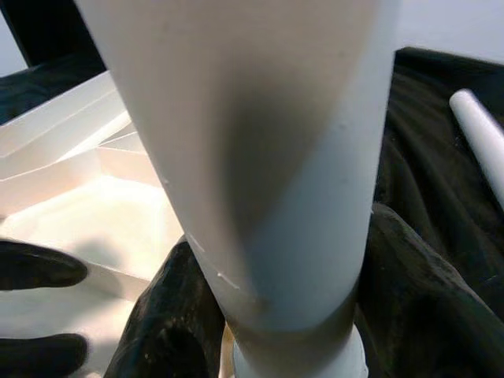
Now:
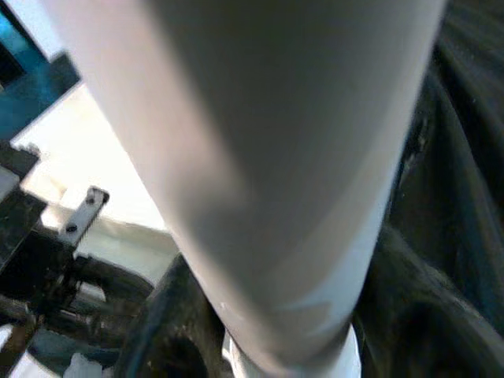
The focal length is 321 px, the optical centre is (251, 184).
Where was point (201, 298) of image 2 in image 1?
on the gripper
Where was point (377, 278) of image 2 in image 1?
on the gripper
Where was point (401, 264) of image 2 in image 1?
on the gripper
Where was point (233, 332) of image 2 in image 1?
on the gripper
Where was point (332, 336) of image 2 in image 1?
on the gripper
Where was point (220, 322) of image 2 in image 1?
on the gripper
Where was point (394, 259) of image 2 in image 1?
on the gripper
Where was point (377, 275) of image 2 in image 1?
on the gripper
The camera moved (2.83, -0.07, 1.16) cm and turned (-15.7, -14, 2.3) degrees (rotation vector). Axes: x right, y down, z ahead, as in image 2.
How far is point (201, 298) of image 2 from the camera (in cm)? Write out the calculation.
In image 1: it moves with the camera, so can't triangulate
Depth ≈ 6.2 cm
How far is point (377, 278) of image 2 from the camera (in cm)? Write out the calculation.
In image 1: it moves with the camera, so can't triangulate
Depth ≈ 6.3 cm
